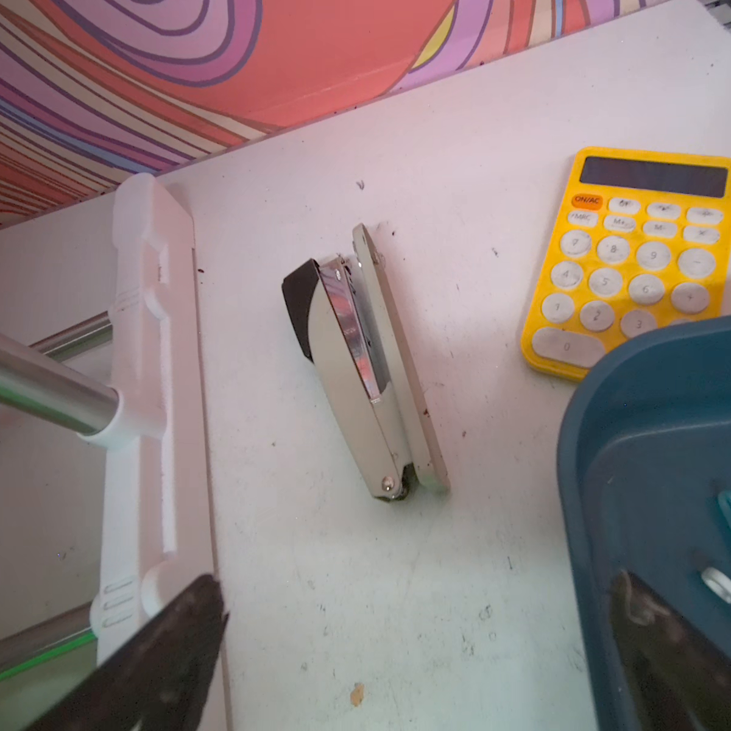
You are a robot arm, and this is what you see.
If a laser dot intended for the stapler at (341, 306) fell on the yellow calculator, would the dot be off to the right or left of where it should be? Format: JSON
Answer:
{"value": "right"}
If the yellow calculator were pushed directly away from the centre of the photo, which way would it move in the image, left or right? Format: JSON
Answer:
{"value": "right"}
